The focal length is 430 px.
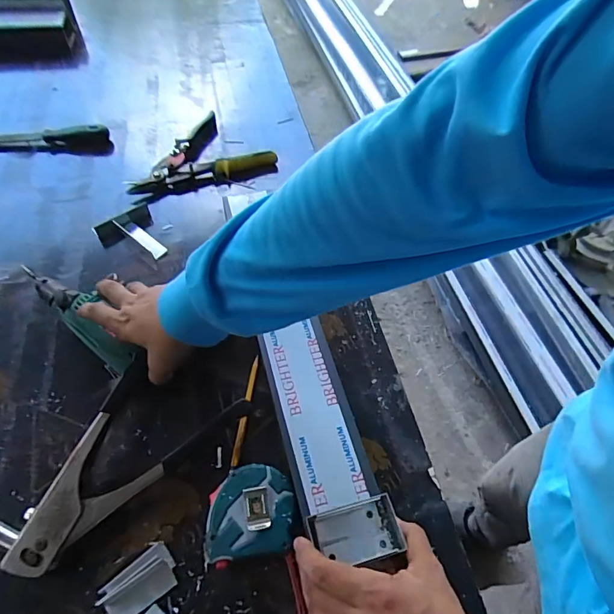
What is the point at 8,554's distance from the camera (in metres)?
0.369

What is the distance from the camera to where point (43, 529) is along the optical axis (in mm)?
377

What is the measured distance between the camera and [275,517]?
0.387 m

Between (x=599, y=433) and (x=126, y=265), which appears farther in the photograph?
(x=126, y=265)

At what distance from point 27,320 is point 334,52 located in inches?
92.10

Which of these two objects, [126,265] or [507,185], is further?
[126,265]

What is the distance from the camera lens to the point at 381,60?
7.810 ft

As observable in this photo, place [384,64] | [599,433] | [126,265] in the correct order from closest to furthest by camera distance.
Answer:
[599,433]
[126,265]
[384,64]

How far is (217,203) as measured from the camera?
2.196 ft

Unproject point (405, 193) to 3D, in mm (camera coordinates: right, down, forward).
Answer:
(56, -65, 245)

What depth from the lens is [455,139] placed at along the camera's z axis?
0.213 meters

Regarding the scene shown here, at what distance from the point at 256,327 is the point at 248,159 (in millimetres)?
440

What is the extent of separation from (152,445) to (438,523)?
0.999ft

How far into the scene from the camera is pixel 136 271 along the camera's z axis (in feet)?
1.950

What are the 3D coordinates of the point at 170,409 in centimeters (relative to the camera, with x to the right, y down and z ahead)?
(-15.4, 11.5, 48.1)

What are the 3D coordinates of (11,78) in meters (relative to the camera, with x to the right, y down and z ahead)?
(-0.607, -0.469, 0.879)

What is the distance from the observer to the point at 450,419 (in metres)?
1.281

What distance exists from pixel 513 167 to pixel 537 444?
0.494 m

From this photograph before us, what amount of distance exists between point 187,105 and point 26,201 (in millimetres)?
350

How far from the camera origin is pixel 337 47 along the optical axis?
7.663 ft

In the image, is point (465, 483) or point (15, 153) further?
point (465, 483)

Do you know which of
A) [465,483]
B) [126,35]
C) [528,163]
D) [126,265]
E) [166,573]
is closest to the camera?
[528,163]

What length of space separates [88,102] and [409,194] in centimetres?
80.4
